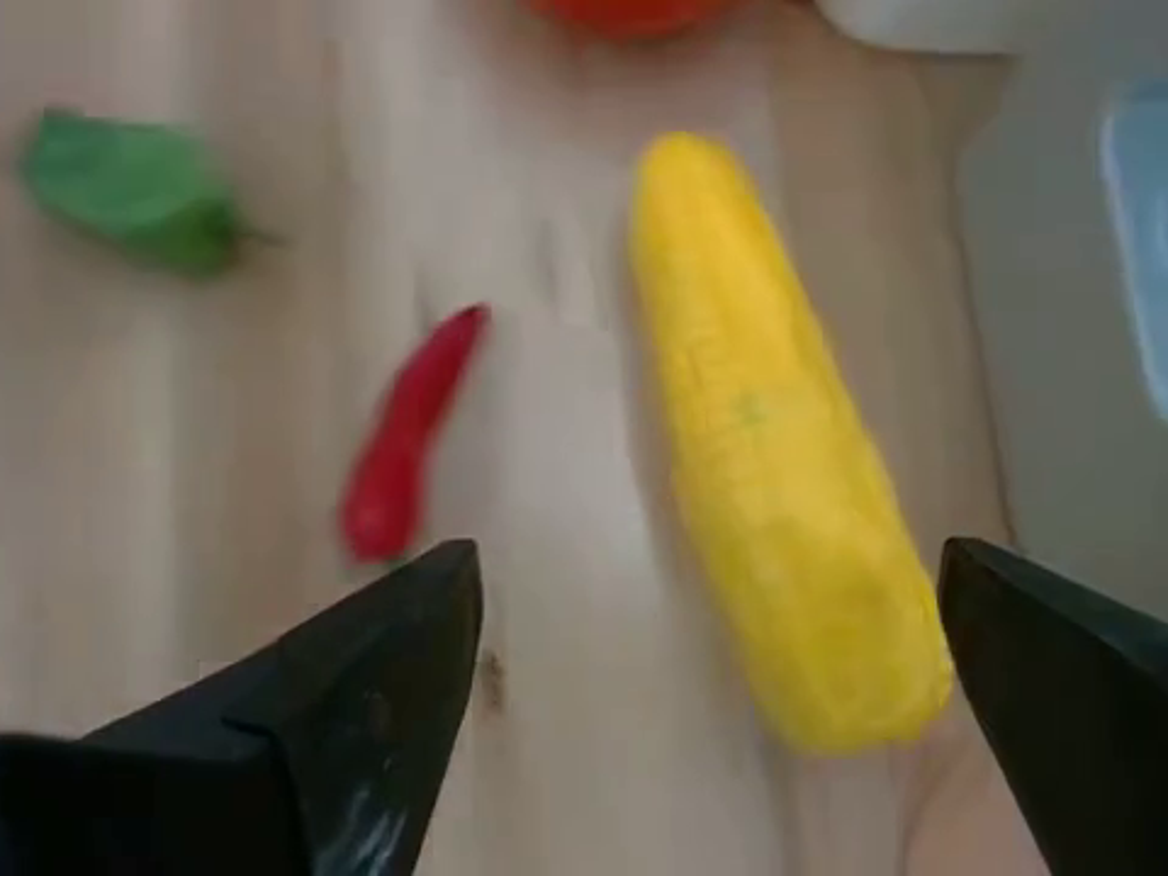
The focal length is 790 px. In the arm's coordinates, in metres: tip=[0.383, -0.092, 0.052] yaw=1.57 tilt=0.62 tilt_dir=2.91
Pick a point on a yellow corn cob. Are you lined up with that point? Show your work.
Yellow corn cob: pixel (777, 439)
Going straight down, the gripper lands at: (646, 596)
Error right in the image ≈ 0.017 m
Error up in the image ≈ 0.025 m
Image right, in the arm's axes = (cos(yaw), sin(yaw)) = (cos(1.57), sin(1.57)) = (0.001, 1.000)
Image up, in the arm's axes = (-sin(yaw), cos(yaw)) = (-1.000, 0.001)
Move = error right × image right + error up × image up = 0.017 × (0.001, 1.000) + 0.025 × (-1.000, 0.001) = (-0.025, 0.017) m
Target = tip + move = (0.383, -0.092) + (-0.025, 0.017) = (0.358, -0.075) m
Length of the move = √((-0.025)² + 0.017²) = 0.030 m
Lined up (within 0.02 m)? 0.030 ≥ 0.02, so no
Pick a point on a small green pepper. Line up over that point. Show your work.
Small green pepper: pixel (137, 188)
Going straight down, the gripper lands at: (646, 596)
Error right in the image ≈ -0.096 m
Error up in the image ≈ 0.069 m
Image right, in the arm's axes = (cos(yaw), sin(yaw)) = (cos(1.57), sin(1.57)) = (0.001, 1.000)
Image up, in the arm's axes = (-sin(yaw), cos(yaw)) = (-1.000, 0.001)
Move = error right × image right + error up × image up = -0.096 × (0.001, 1.000) + 0.069 × (-1.000, 0.001) = (-0.069, -0.096) m
Target = tip + move = (0.383, -0.092) + (-0.069, -0.096) = (0.314, -0.188) m
Length of the move = √((-0.069)² + (-0.096)²) = 0.118 m
Lined up before moving (within 0.02 m)? 0.118 ≥ 0.02, so no
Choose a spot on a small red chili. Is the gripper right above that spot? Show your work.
Small red chili: pixel (407, 427)
Going straight down, the gripper lands at: (646, 596)
Error right in the image ≈ -0.048 m
Error up in the image ≈ 0.031 m
Image right, in the arm's axes = (cos(yaw), sin(yaw)) = (cos(1.57), sin(1.57)) = (0.001, 1.000)
Image up, in the arm's axes = (-sin(yaw), cos(yaw)) = (-1.000, 0.001)
Move = error right × image right + error up × image up = -0.048 × (0.001, 1.000) + 0.031 × (-1.000, 0.001) = (-0.031, -0.048) m
Target = tip + move = (0.383, -0.092) + (-0.031, -0.048) = (0.352, -0.140) m
Length of the move = √((-0.031)² + (-0.048)²) = 0.057 m
Lined up (within 0.02 m)? 0.057 ≥ 0.02, so no
